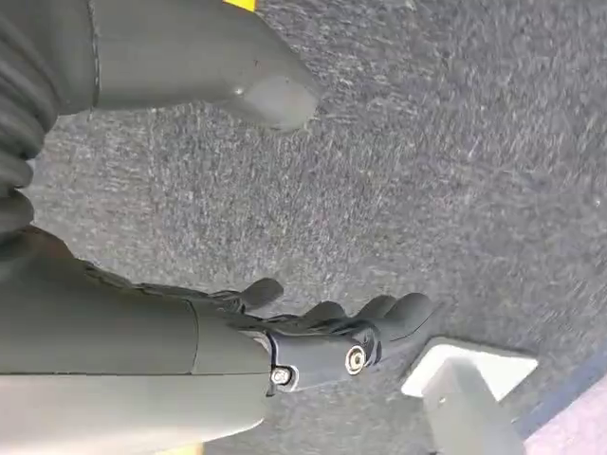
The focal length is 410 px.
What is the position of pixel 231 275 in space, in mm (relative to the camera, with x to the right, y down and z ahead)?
(-171, 115, 996)

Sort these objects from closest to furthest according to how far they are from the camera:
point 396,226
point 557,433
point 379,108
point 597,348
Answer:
point 379,108, point 396,226, point 597,348, point 557,433

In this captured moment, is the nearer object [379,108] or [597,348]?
[379,108]

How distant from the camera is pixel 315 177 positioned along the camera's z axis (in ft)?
2.657

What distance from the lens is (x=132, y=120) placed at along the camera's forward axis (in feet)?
2.543

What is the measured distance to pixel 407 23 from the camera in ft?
2.060

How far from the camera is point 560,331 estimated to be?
101.5cm

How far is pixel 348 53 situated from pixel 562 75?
0.354 m

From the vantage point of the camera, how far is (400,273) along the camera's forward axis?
0.941 metres

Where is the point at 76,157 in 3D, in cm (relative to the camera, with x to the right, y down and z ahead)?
(-45.1, -13.9, 83.4)

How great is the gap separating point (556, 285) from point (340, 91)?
0.679 metres

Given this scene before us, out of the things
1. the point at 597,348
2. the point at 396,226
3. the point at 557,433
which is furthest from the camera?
the point at 557,433

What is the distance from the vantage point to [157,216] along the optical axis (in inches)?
35.64

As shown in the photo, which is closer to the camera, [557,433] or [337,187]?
[337,187]

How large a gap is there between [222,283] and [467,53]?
72.5cm

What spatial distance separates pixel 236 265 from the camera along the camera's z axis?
0.974 metres

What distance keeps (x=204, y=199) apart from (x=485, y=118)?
0.565 metres

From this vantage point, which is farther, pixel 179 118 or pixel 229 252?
pixel 229 252

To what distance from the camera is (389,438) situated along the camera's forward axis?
1379 mm

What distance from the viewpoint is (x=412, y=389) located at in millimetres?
1176

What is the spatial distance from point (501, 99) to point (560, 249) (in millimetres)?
391

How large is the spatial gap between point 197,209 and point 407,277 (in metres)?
0.495

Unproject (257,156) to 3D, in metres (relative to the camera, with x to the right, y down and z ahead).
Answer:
(-0.088, -0.136, 0.795)
